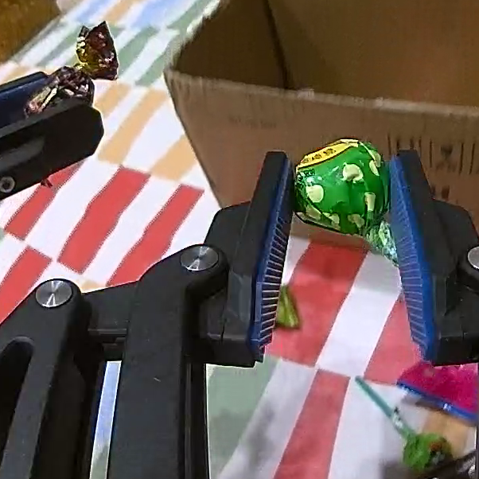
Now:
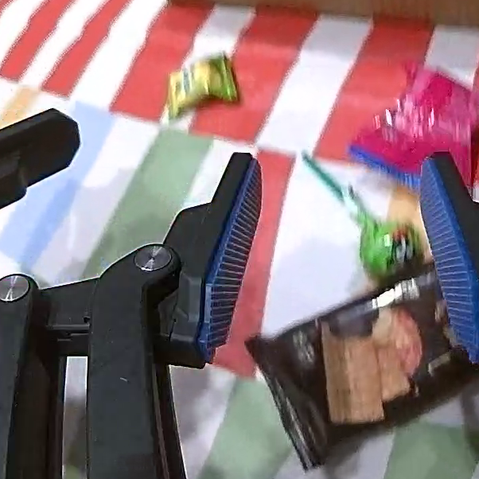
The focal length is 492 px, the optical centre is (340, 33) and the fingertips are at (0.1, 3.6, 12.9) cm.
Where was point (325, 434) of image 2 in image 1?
out of view
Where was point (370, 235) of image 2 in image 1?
[413, 446]
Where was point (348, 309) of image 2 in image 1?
out of view
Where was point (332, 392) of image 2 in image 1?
out of view
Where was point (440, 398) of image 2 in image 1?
out of view
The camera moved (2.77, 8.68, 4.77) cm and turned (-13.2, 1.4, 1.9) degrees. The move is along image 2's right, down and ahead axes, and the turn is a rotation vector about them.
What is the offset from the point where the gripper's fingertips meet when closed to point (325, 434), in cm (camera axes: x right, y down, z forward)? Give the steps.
Same point in image 1: out of view, so can't triangulate
Estimated depth ≈ 13.9 cm
Right of the camera ≈ -0.6 cm
Down from the camera ≈ 15.0 cm
From the fingertips = (right, down, depth) - fingertips = (-0.6, 15.0, 13.9) - (0.1, 3.6, 12.9) = (-0.7, 11.4, 1.0) cm
Is that point where the fingertips would close? no
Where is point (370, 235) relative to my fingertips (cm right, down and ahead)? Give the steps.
Same point in image 1: (413, 446)
Lens distortion: too large to triangulate
Estimated depth ≈ 18.7 cm
Right of the camera ≈ 1.2 cm
Down from the camera ≈ 8.1 cm
From the fingertips = (right, down, depth) - fingertips = (1.2, 8.1, 18.7) - (0.1, 3.6, 12.9) = (1.1, 4.5, 5.8) cm
Is that point where the fingertips would close? no
